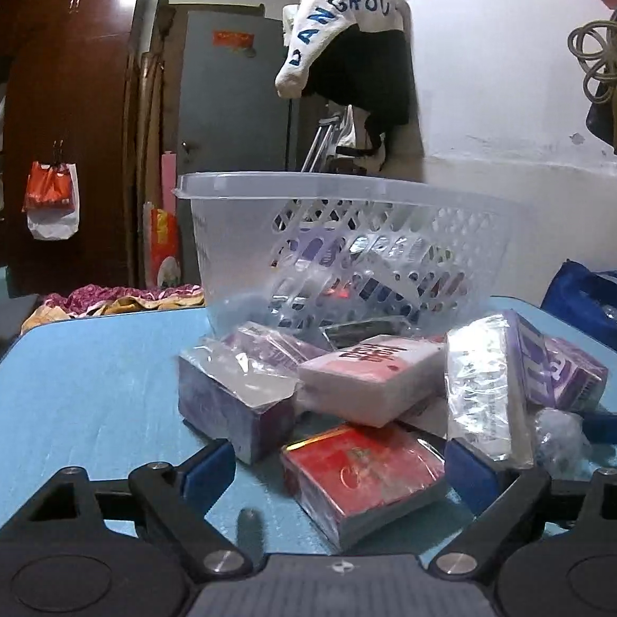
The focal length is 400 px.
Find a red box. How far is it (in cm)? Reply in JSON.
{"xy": [366, 477], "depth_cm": 14.8}
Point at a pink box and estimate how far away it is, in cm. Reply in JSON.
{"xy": [371, 377], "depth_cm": 16.8}
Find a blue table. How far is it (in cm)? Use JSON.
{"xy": [75, 382], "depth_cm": 23.0}
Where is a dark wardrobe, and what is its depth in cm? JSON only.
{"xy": [70, 112], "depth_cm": 147.2}
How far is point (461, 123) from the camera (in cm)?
99.1
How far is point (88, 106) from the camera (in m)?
1.505
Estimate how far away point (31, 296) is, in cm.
105.4
